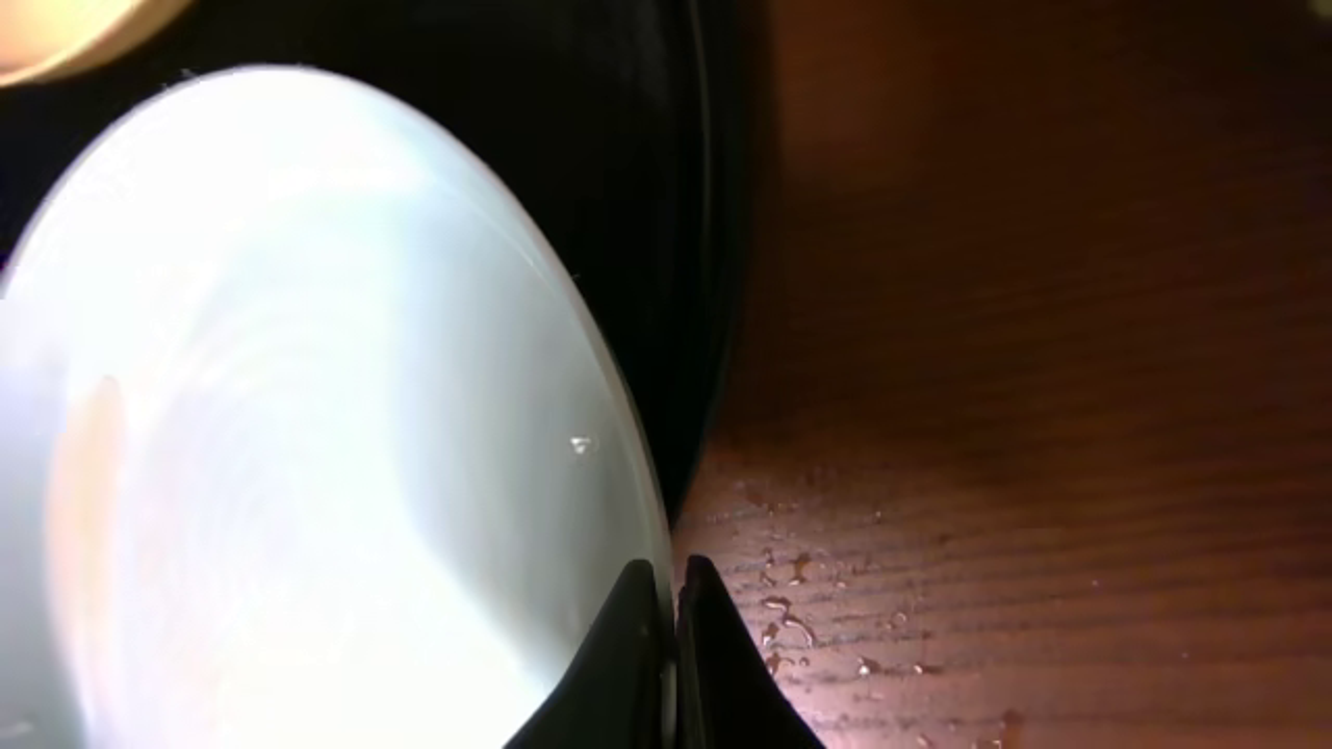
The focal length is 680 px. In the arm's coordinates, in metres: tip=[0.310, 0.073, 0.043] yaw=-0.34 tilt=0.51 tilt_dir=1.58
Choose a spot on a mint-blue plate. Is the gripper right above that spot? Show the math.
Mint-blue plate: at (292, 417)
Going straight down, the gripper lands at: (707, 540)
Offset right in the image ≈ -0.075 m
Offset up in the image ≈ 0.028 m
Image right, in the arm's axes = (cos(yaw), sin(yaw)) = (cos(-0.34), sin(-0.34)) = (0.943, -0.333)
Image up, in the arm's axes = (-sin(yaw), cos(yaw)) = (0.333, 0.943)
Move = offset right × image right + offset up × image up = -0.075 × (0.943, -0.333) + 0.028 × (0.333, 0.943) = (-0.061, 0.051) m
Target = tip + move = (0.310, 0.073) + (-0.061, 0.051) = (0.249, 0.124) m
Distance to move = √((-0.061)² + 0.051²) = 0.080 m
Lined up (within 0.02 m)? 0.080 ≥ 0.02, so no
